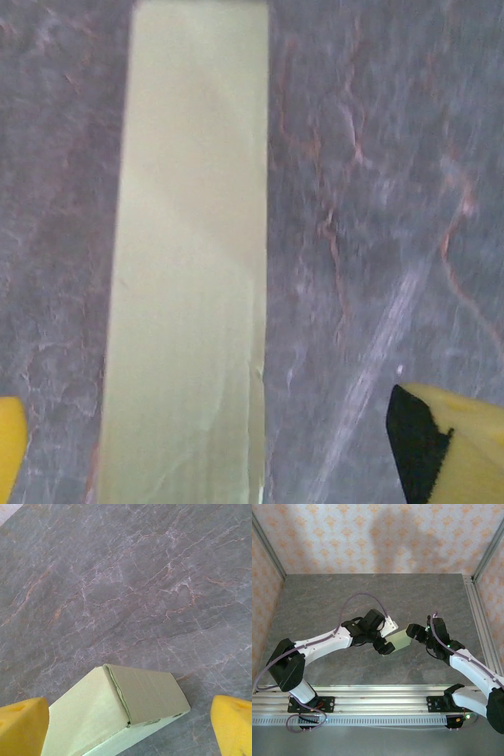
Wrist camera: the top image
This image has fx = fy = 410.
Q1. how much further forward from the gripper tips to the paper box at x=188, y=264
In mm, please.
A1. 28

